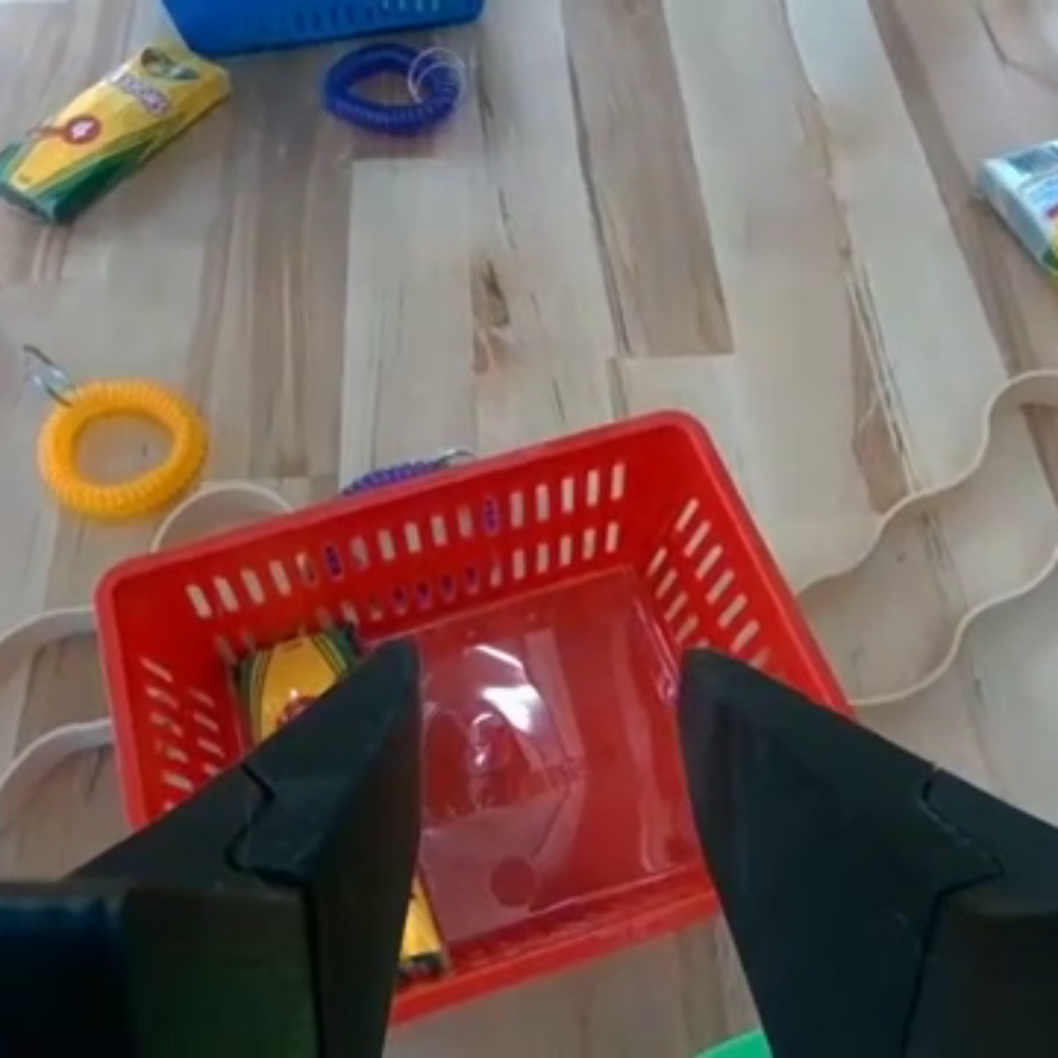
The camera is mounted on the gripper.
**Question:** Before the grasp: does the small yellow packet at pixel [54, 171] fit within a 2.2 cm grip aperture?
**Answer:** No

